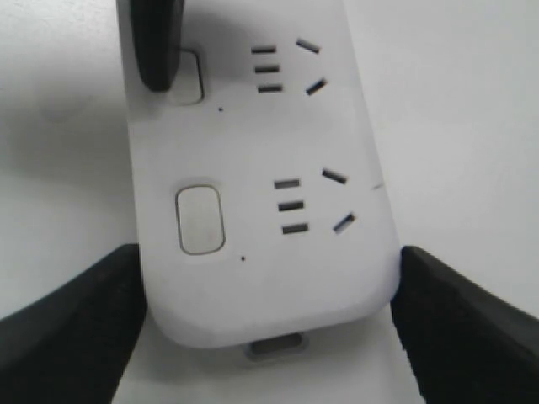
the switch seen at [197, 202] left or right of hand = left
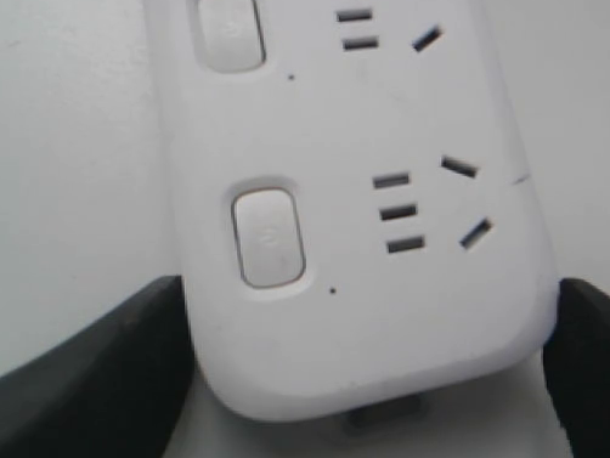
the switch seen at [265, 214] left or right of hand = left
